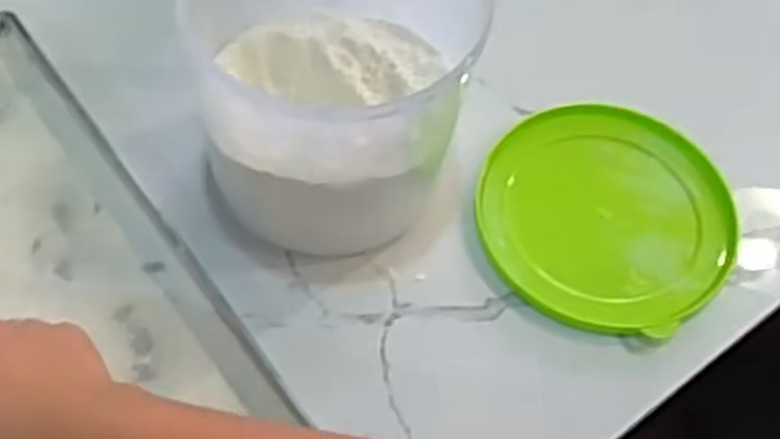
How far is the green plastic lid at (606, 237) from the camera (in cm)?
58.2
